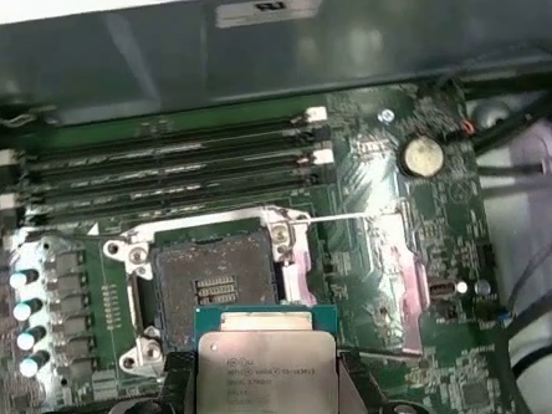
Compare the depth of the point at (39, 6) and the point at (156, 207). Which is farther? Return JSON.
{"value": "point at (156, 207)"}
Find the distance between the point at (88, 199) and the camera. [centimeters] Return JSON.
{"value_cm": 23.6}
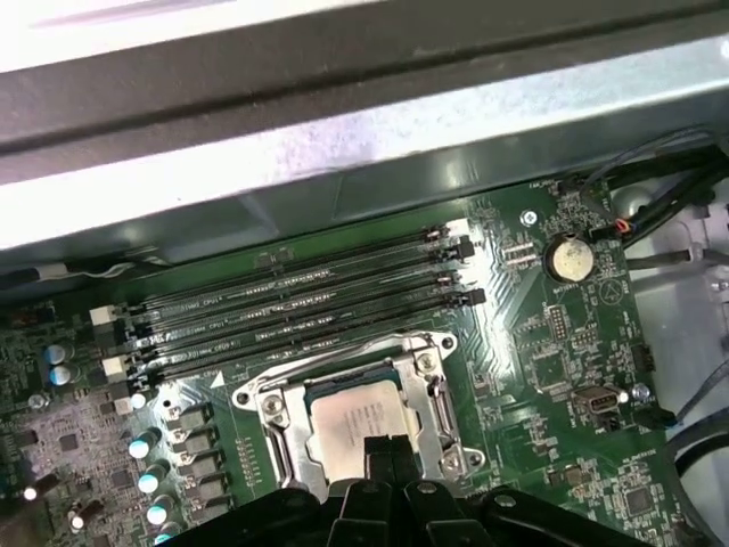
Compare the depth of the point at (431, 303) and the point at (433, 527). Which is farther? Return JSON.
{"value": "point at (431, 303)"}
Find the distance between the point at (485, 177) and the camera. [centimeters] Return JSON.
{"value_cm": 17.9}
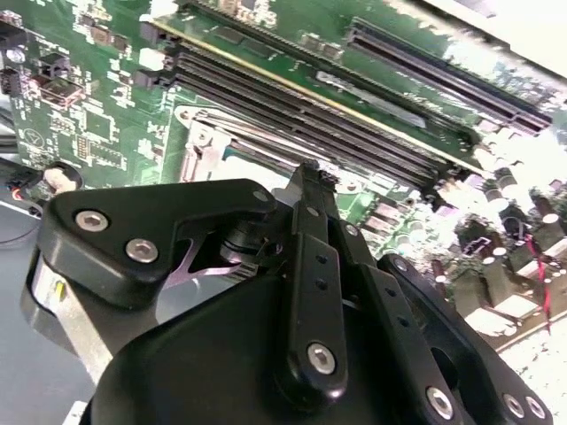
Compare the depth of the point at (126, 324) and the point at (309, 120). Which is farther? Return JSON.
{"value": "point at (309, 120)"}
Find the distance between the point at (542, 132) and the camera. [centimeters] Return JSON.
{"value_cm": 14.1}
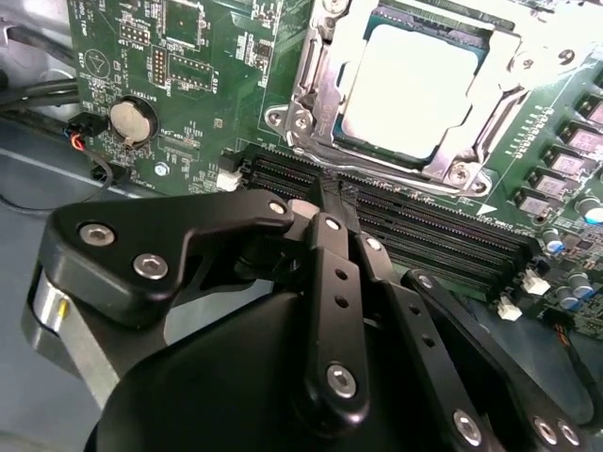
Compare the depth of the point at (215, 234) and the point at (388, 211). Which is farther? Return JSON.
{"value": "point at (388, 211)"}
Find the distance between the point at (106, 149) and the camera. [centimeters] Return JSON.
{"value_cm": 19.4}
